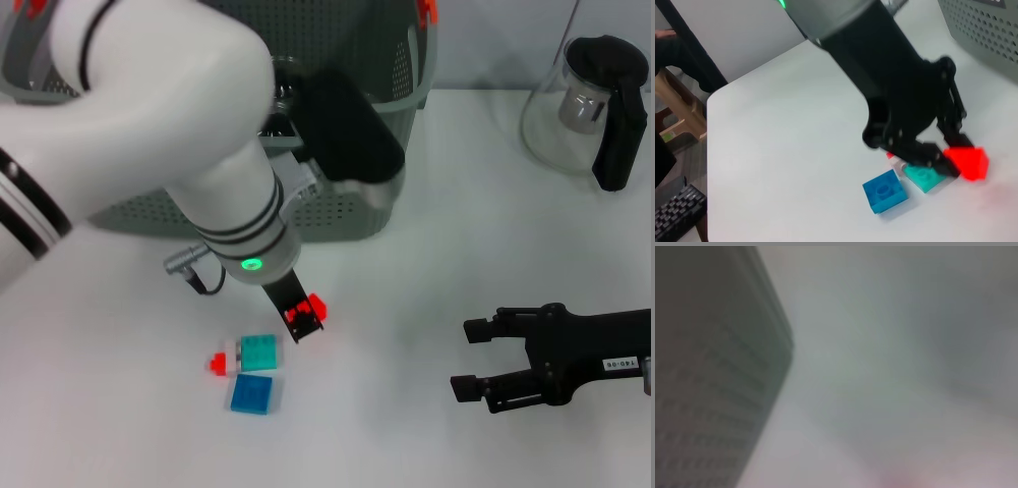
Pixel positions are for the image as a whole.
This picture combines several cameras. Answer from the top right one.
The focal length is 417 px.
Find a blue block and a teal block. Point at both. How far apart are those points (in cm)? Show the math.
Blue block: pixel (885, 192), depth ≈ 36.1 cm
Teal block: pixel (926, 178), depth ≈ 35.4 cm
Difference in the image plane ≈ 3.7 cm
Depth difference = 36.1 - 35.4 = 0.7 cm
Total distance = √(difference in the image plane² + depth difference²) = √(3.7² + 0.7²) = 3.8 cm
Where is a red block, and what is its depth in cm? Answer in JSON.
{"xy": [968, 163], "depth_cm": 31.2}
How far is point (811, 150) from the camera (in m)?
0.479
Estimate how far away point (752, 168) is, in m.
0.502
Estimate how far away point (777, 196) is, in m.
0.437
